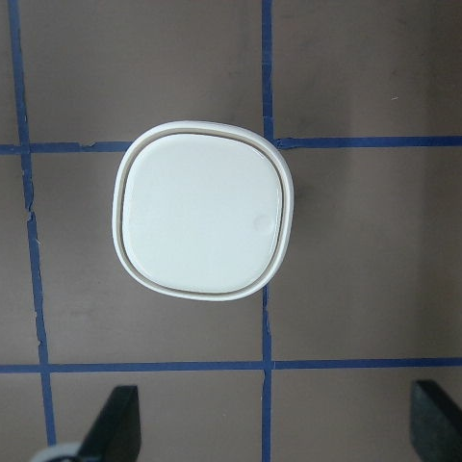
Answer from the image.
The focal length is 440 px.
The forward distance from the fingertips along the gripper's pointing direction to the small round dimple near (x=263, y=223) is 16.5 centimeters.
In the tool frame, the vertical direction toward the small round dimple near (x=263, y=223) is up.
